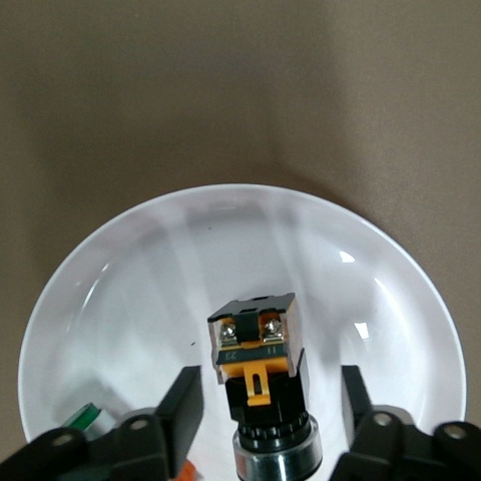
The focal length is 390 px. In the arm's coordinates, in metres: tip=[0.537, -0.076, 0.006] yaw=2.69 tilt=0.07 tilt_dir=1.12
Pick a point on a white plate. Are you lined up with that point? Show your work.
White plate: at (118, 321)
Spot straight below the gripper: (270, 383)
Error right in the image ≈ -0.067 m
Error up in the image ≈ 0.024 m
Image right, in the arm's axes = (cos(yaw), sin(yaw)) = (cos(2.69), sin(2.69)) = (-0.900, 0.436)
Image up, in the arm's axes = (-sin(yaw), cos(yaw)) = (-0.436, -0.900)
Move = error right × image right + error up × image up = -0.067 × (-0.900, 0.436) + 0.024 × (-0.436, -0.900) = (0.050, -0.051) m
New position = tip + move = (0.537, -0.076) + (0.050, -0.051) = (0.587, -0.127) m
Length of the move = √(0.050² + (-0.051)²) = 0.071 m
Lined up (within 0.02 m)? 0.071 ≥ 0.02, so no
